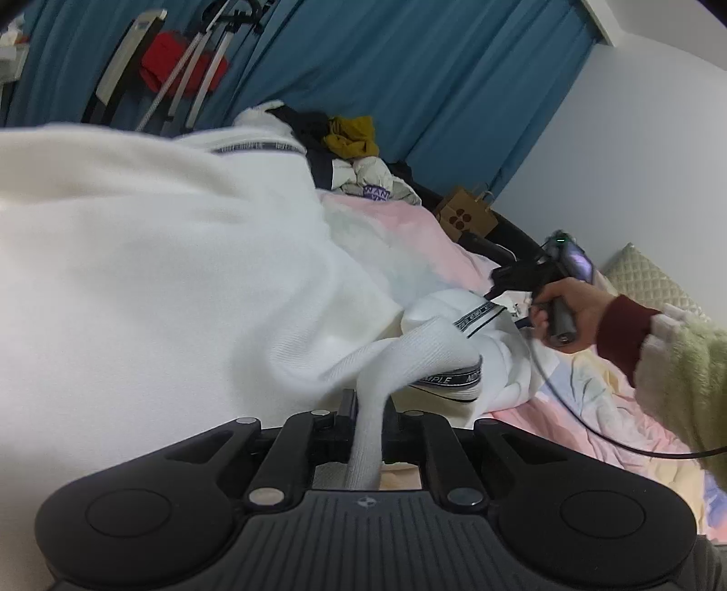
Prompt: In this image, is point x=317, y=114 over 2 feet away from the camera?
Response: Yes.

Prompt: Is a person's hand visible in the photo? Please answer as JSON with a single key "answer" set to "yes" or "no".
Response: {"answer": "yes"}

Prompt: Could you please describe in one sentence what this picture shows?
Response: A black gripper pinches a large piece of white fabric above a surface covered in colorful bedding, while a person's hand holds another black device on the right.

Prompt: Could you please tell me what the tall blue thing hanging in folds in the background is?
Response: It is a curtain.

